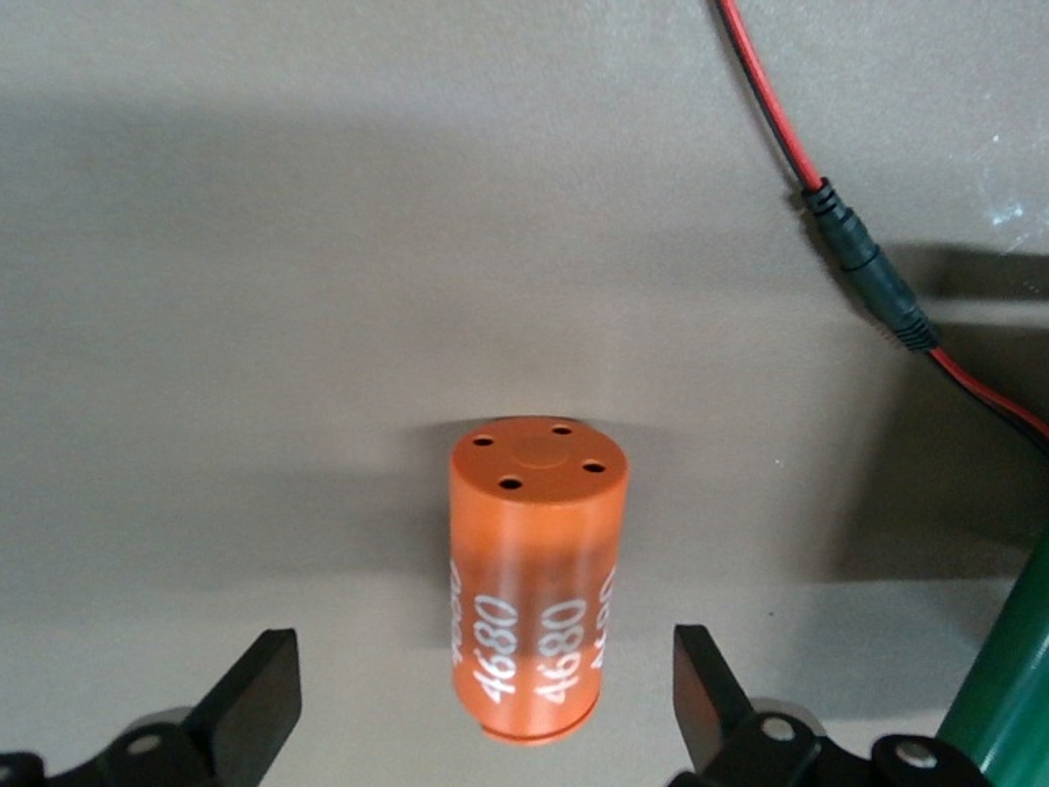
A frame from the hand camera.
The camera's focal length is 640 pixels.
Can u tell how long the orange cylinder is
[millimeters] Number only.
Answer: 90
In the real world, how wide is the orange cylinder (millimeters)? Number only.
Answer: 42
In this picture, how far from the camera is the orange cylinder (millimeters)? Number only.
Answer: 152
